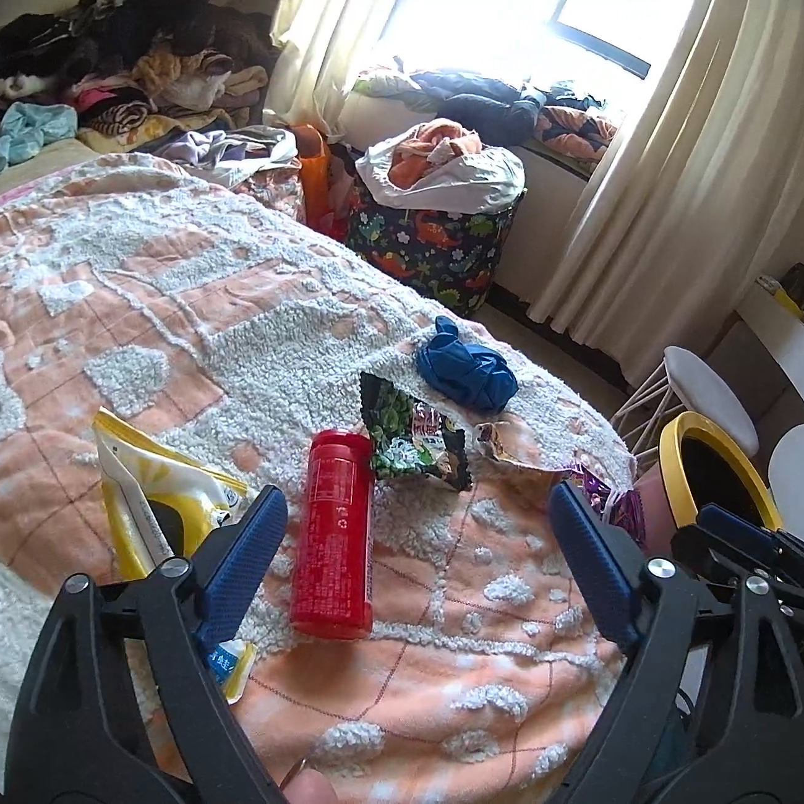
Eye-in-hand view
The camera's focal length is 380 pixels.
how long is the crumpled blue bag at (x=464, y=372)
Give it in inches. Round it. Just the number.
3

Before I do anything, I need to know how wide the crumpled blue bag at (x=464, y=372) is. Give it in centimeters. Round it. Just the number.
4

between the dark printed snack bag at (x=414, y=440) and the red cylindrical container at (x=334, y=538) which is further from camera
dark printed snack bag

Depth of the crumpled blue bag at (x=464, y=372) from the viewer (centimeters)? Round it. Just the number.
25

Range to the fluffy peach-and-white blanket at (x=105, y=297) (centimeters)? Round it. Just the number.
20

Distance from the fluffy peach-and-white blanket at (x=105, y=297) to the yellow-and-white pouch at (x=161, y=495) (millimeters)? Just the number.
185

